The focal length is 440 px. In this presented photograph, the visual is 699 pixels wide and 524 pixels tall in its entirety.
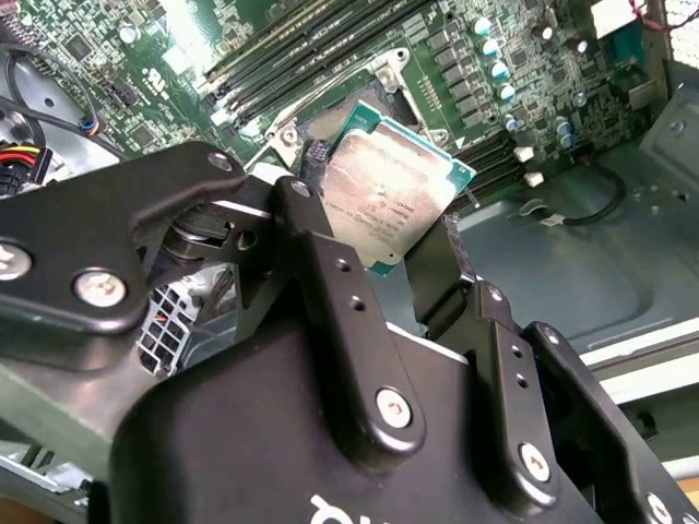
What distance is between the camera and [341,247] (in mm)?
96

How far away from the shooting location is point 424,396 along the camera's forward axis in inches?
3.19

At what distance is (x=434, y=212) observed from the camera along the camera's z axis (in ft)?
0.49

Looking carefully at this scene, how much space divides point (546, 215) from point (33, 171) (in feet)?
1.04

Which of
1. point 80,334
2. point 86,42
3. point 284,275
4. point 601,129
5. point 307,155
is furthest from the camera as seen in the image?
point 601,129

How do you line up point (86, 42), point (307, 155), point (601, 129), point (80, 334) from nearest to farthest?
point (80, 334)
point (307, 155)
point (86, 42)
point (601, 129)

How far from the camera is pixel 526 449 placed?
0.240 ft

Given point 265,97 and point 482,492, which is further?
point 265,97

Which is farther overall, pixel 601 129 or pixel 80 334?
pixel 601 129

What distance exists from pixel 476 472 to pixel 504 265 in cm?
20.4

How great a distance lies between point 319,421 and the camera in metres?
0.07

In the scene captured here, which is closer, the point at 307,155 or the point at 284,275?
the point at 284,275

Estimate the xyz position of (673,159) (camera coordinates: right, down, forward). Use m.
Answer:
(0.156, -0.048, 0.204)

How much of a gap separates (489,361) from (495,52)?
215 millimetres

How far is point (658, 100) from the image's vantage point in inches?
9.38

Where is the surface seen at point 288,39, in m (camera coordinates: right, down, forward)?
(-0.033, -0.125, 0.244)

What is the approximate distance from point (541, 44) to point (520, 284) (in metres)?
0.14

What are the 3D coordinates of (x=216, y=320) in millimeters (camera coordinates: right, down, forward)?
(-118, 55, 393)

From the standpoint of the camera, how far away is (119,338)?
0.198 ft

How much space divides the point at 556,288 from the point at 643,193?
74 millimetres

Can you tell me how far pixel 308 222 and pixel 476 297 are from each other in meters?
0.05

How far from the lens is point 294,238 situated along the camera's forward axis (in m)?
0.10

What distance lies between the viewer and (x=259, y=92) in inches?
10.30
